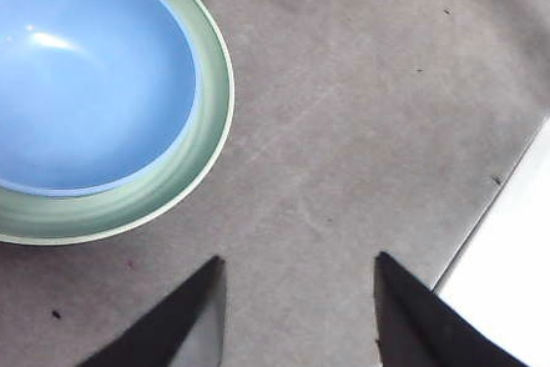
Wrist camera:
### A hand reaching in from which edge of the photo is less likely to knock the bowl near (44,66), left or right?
right

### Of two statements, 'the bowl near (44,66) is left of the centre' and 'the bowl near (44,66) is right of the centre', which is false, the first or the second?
the second

